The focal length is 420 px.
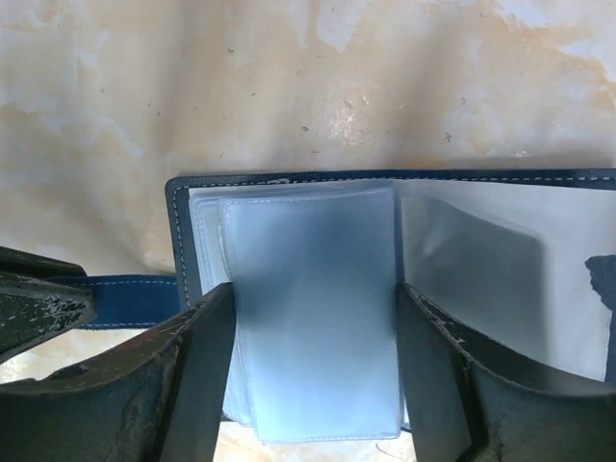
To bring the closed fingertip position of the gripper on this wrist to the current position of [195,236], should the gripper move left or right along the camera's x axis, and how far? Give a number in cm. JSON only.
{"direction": "left", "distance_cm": 4.4}

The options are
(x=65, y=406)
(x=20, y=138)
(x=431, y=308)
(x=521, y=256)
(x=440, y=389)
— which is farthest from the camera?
(x=20, y=138)

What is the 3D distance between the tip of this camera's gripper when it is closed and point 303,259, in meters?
0.017

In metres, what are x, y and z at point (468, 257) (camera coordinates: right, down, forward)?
(0.055, 0.009, 0.141)

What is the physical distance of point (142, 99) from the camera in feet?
0.502

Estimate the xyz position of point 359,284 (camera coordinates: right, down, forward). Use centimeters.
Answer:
(1.7, 1.8, 13.8)

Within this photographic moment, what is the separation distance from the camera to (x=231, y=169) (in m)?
0.154

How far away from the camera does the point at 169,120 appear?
0.153 m

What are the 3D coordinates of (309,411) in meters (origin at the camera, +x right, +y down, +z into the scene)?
(0.001, 0.067, 0.153)

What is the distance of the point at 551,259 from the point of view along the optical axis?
0.444ft

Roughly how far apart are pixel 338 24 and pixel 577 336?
0.439ft

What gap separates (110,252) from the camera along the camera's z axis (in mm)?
174

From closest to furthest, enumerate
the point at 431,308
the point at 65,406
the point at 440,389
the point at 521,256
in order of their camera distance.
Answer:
1. the point at 65,406
2. the point at 440,389
3. the point at 431,308
4. the point at 521,256

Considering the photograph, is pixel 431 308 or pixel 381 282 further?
pixel 381 282

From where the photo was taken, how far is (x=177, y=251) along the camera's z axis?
0.534 feet

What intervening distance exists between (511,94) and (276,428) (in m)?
0.143

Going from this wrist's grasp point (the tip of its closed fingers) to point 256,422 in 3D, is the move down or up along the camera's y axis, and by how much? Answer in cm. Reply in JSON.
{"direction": "down", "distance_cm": 5.1}

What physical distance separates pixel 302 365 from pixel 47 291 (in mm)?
88

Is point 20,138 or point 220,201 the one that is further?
point 20,138

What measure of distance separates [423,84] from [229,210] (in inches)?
2.95

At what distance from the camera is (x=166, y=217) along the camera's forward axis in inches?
6.47

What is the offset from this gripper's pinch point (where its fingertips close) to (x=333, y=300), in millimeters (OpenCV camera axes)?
(6, 2, -9)

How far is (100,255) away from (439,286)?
13.6 centimetres

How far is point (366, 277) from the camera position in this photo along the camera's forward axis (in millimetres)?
137

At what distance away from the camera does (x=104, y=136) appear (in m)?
0.160

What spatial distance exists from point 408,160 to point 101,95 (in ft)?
0.373

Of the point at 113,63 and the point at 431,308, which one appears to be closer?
the point at 431,308
